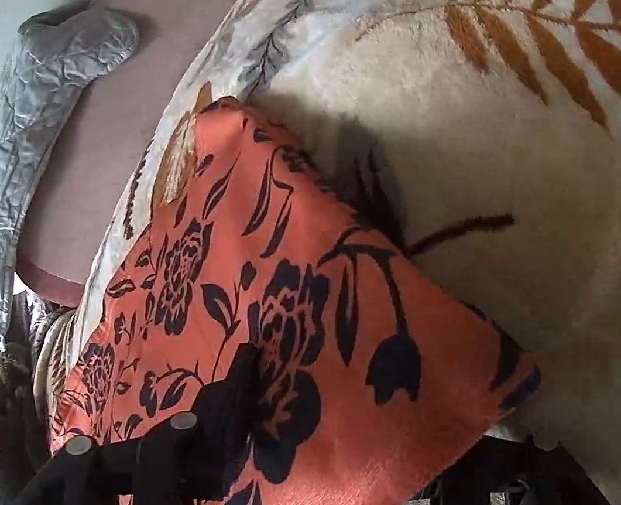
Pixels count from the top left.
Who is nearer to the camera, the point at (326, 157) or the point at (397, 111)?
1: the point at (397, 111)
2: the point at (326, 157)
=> 1
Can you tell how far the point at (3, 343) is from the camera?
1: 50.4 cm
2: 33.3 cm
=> 1
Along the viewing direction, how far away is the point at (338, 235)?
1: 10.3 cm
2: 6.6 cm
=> 1
